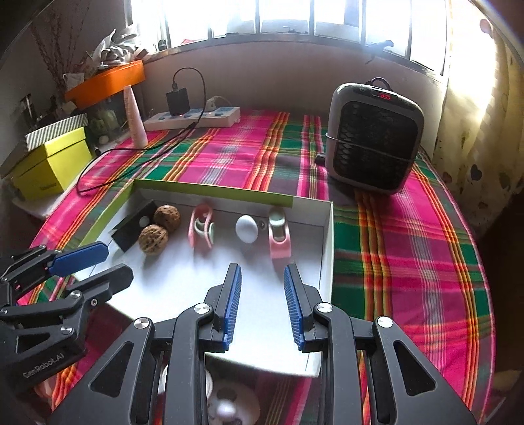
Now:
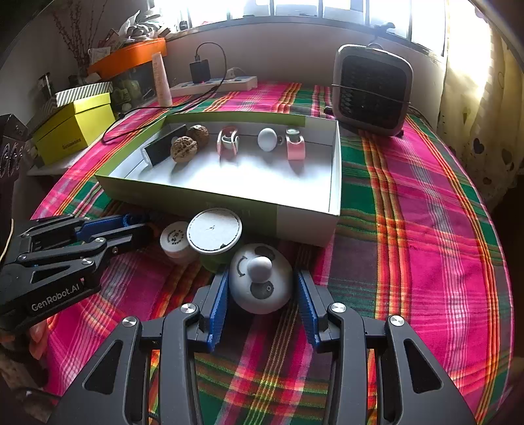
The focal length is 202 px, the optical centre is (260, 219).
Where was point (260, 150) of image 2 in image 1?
[239, 241]
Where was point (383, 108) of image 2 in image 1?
[385, 167]
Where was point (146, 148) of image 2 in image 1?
[112, 235]
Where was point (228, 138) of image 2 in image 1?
[202, 225]
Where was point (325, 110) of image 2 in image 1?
[316, 160]
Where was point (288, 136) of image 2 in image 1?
[271, 227]
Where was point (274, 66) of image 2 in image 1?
[260, 92]
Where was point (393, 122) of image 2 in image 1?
[396, 182]
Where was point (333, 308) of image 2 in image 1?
on the gripper
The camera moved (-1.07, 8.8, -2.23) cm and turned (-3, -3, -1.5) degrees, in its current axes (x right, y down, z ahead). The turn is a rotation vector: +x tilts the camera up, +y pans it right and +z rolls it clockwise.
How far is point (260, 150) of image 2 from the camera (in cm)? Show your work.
Match in image 1: (239, 241)
Lens distortion: small
Without the rotation = (239, 241) rotated by (3, 3, 1.5) degrees = (249, 230)
Disparity in y = 230 - 150 = 80 px
Pixels from centre = 230 - 219 = 11 px
Depth = (focal length * move down - pixels from centre * move ahead) / disparity = (202 * 8.8 - 11 * (-2.23)) / 80 = (1777.6 - (-24.53)) / 80 = 1802.13 / 80 = 22.5 cm
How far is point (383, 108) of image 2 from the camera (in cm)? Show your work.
Match in image 1: (385, 167)
Lens distortion: too large to triangulate
Estimated depth: about 21.4 cm
